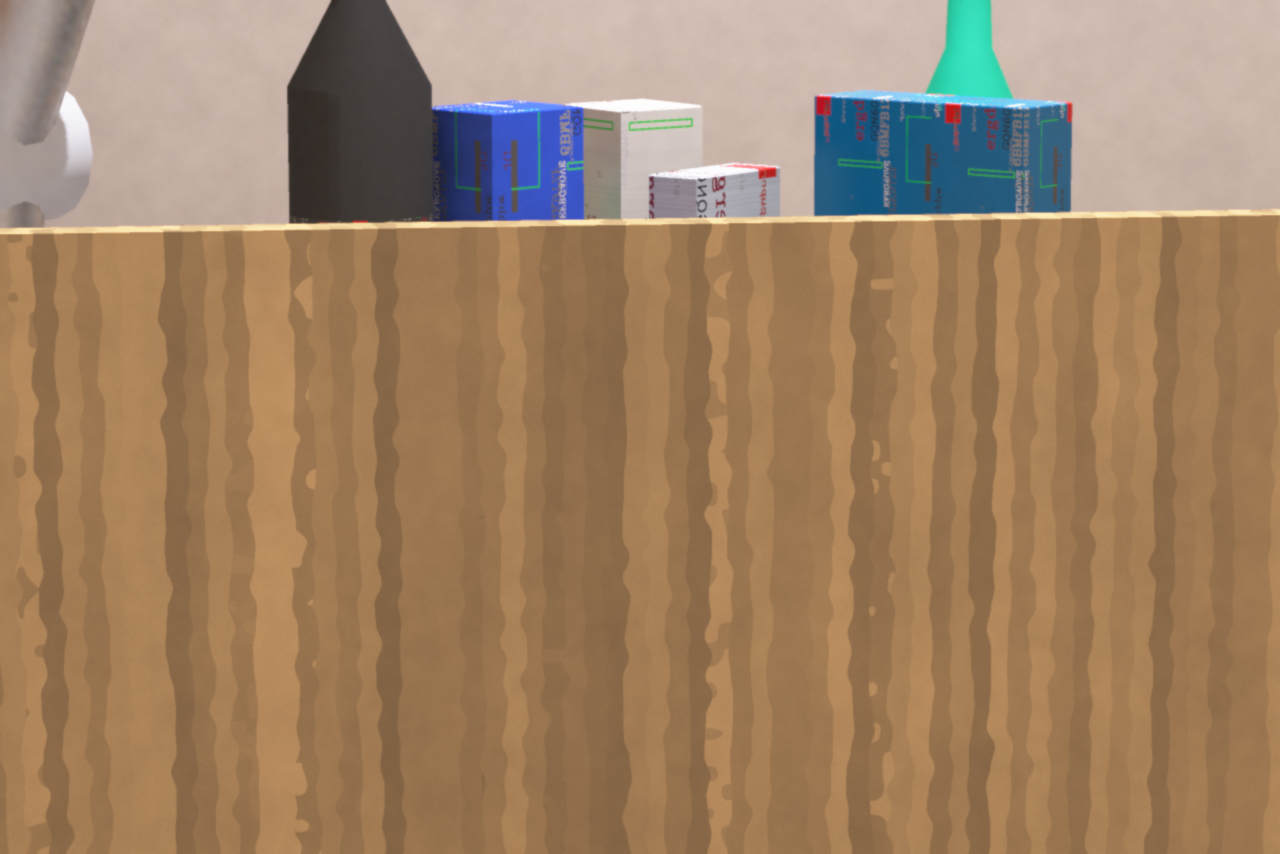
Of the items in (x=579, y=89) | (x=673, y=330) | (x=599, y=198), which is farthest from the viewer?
(x=579, y=89)

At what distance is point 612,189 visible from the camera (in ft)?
8.461

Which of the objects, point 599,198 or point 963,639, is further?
point 599,198

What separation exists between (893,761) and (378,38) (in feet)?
2.857

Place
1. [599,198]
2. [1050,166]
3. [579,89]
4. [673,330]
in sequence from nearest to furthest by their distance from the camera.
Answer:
[673,330] < [1050,166] < [599,198] < [579,89]

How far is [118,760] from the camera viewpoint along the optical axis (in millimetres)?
1553

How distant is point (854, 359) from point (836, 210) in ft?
3.002

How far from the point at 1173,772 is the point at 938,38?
12.075ft

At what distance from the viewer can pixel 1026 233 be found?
156.0 centimetres

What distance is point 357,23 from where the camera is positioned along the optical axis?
2.334 m

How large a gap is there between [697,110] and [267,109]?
265.5 centimetres

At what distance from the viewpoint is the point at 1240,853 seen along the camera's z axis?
1.613 metres

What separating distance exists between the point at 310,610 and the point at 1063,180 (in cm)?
97.0

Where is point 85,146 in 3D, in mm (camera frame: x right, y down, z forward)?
(-348, -176, 2447)

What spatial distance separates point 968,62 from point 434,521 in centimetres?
114.1

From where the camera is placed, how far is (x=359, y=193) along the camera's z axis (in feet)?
7.644

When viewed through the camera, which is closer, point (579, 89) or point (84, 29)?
point (84, 29)

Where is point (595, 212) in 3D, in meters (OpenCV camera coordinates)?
(-0.030, -0.143, 2.598)

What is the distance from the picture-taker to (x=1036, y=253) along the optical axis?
1.562 m

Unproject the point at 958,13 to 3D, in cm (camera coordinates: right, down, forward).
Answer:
(21.4, -27.8, 261.7)

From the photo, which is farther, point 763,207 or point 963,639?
point 763,207

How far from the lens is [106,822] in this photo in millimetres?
1556

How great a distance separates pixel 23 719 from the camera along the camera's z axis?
1546 mm
